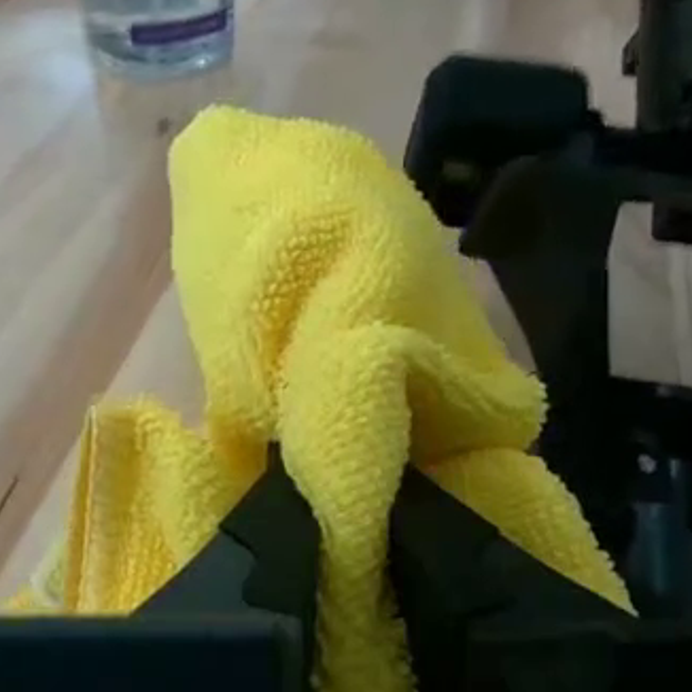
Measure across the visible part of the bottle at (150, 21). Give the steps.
Actual size ~ 7.5 cm
Edges: (85, 21), (232, 21)
Apparent size = 232 - 85 = 147 px
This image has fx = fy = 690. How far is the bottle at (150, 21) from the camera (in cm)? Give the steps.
Depth = focal length * actual size / apparent size = 690 * 7.5 / 147 = 35.2 cm
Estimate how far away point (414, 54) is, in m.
0.391
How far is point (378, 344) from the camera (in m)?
0.087
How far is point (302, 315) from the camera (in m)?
0.095
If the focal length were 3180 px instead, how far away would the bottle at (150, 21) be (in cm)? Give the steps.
Depth = focal length * actual size / apparent size = 3180 * 7.5 / 147 = 162.2 cm
